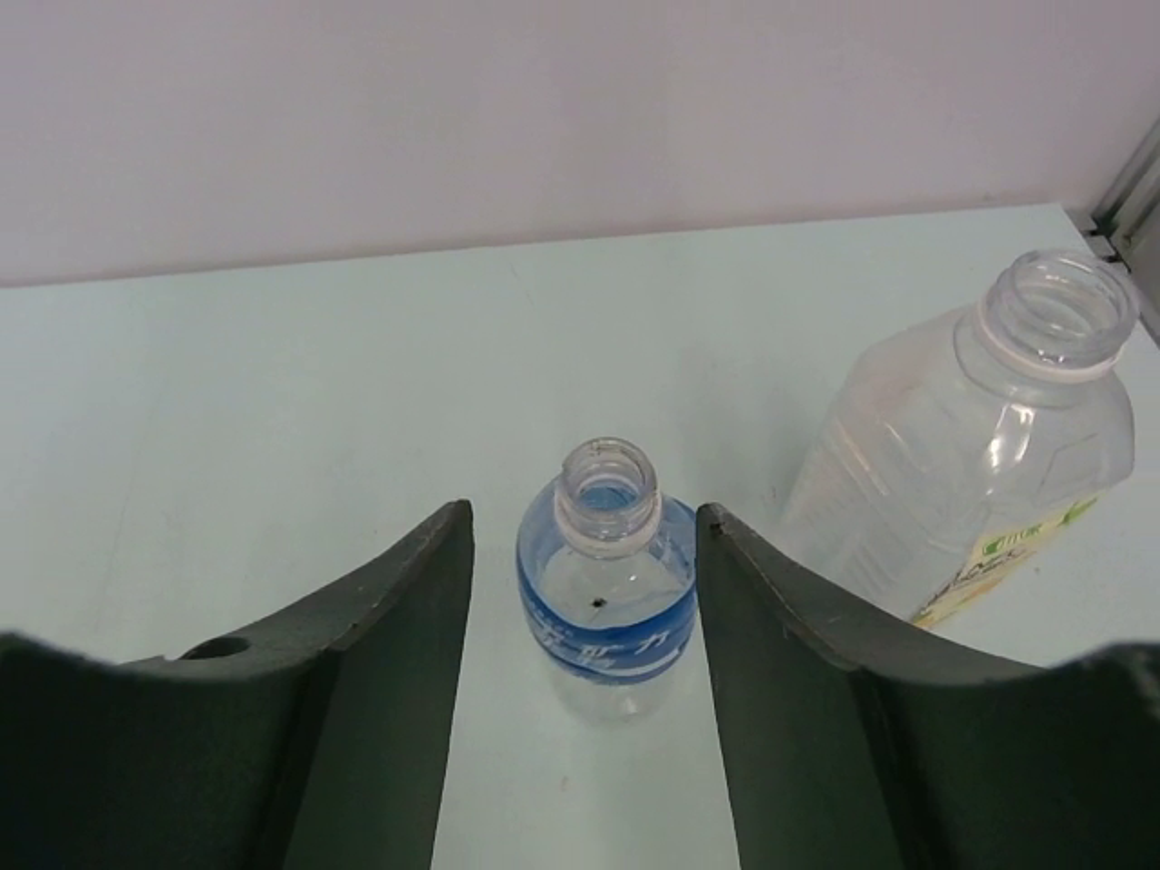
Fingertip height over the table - 23.4 centimeters
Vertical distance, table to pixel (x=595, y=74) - 12.3 centimeters
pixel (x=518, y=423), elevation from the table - 0.0 centimeters
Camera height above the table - 36.8 centimeters
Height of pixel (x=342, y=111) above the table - 11.4 centimeters
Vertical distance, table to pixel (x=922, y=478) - 16.3 centimeters
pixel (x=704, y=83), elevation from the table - 11.1 centimeters
